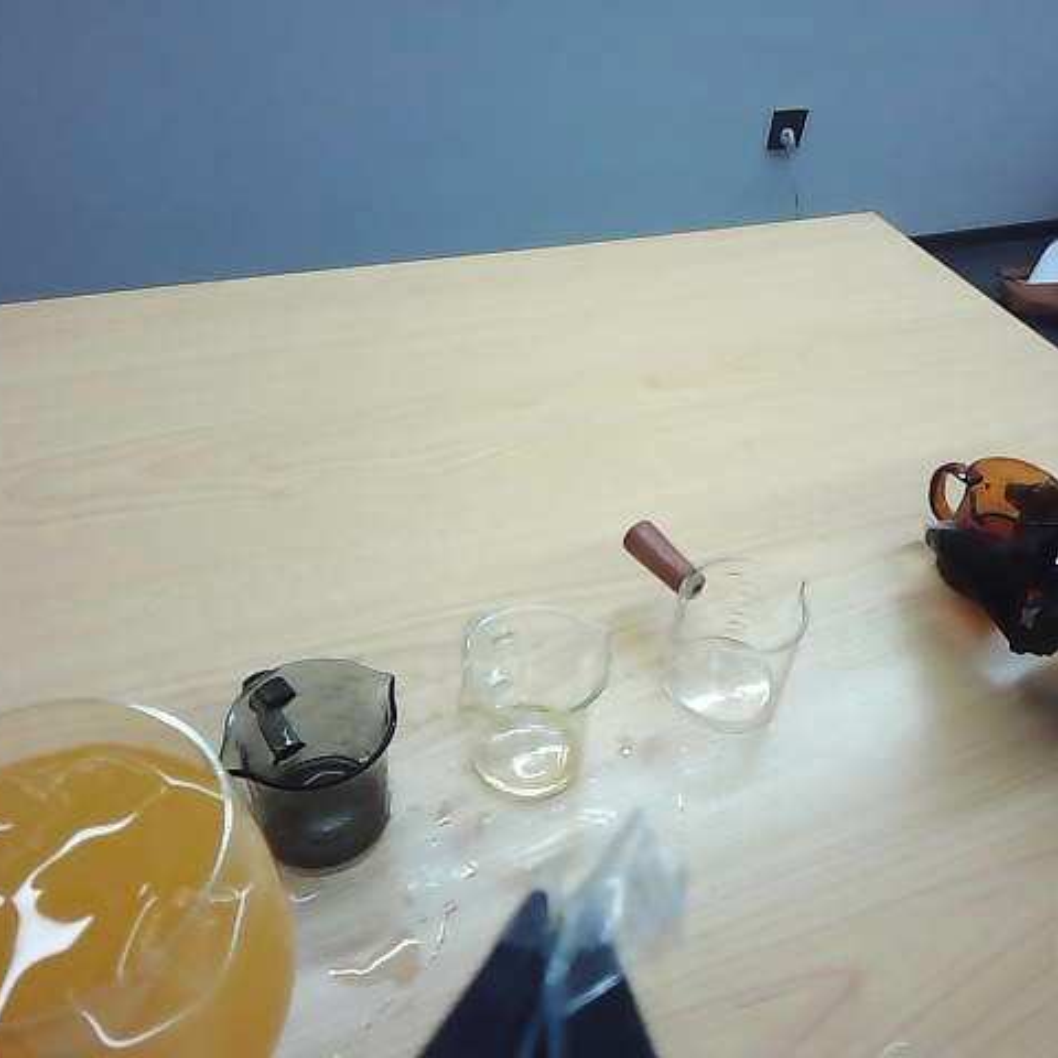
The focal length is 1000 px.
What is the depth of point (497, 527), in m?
0.547
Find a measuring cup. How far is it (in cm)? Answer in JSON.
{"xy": [741, 611], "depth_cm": 52.7}
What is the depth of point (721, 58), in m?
2.039
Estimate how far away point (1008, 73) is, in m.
2.464
